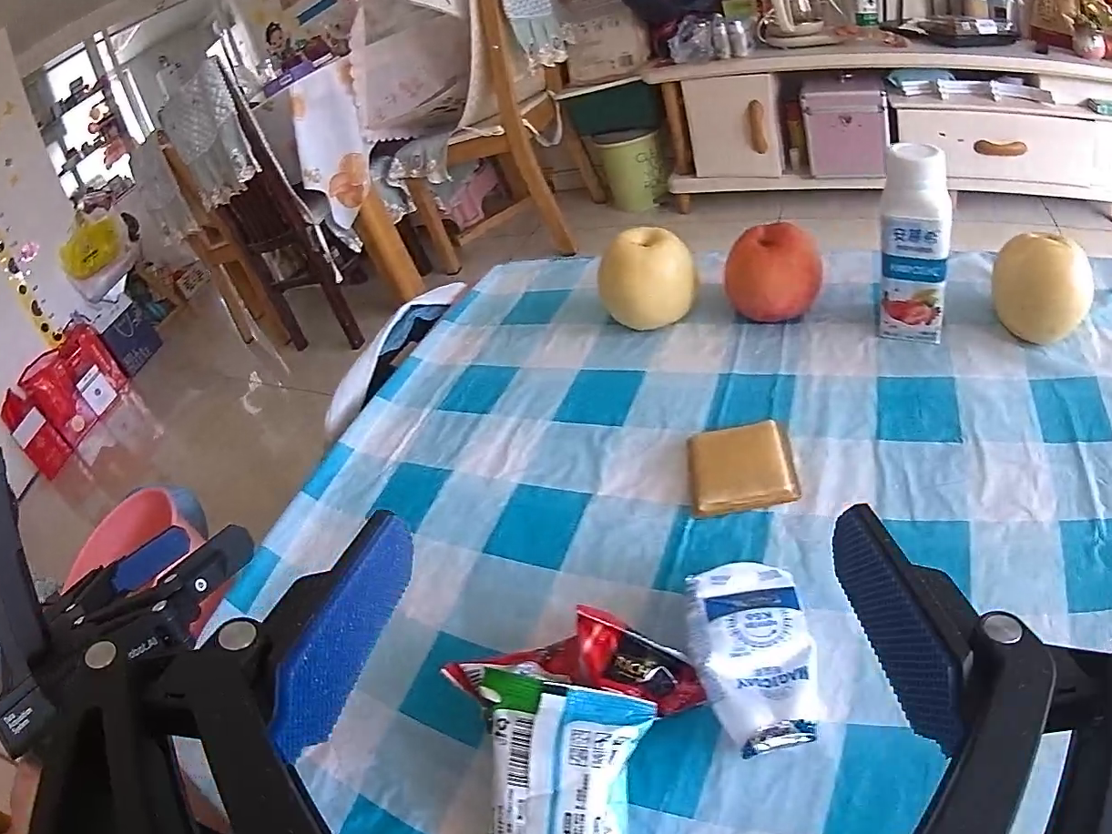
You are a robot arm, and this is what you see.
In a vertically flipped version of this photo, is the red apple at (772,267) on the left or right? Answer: Right.
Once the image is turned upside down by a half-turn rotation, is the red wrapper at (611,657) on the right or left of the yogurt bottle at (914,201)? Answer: Right.
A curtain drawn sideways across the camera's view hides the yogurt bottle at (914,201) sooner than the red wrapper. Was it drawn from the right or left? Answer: Right.
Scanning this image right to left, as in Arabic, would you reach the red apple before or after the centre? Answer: Before.
